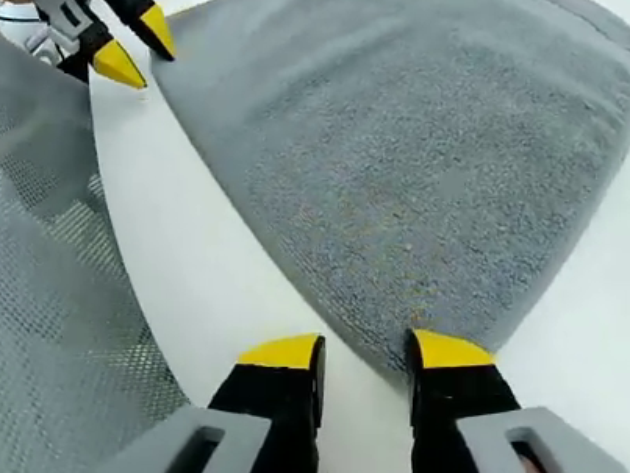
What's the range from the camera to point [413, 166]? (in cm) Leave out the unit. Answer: 15.4
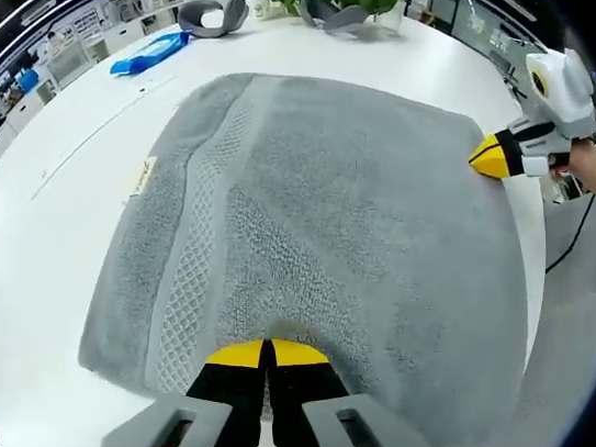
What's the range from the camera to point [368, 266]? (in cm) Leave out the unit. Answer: 13.8
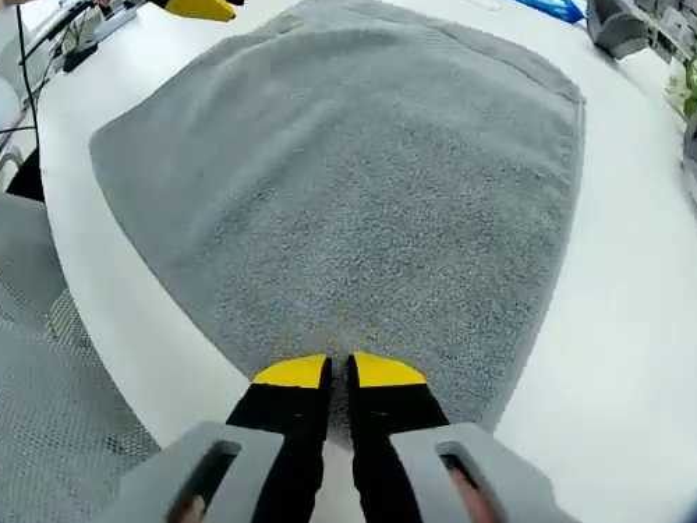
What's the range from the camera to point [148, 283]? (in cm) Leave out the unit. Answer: 14.9
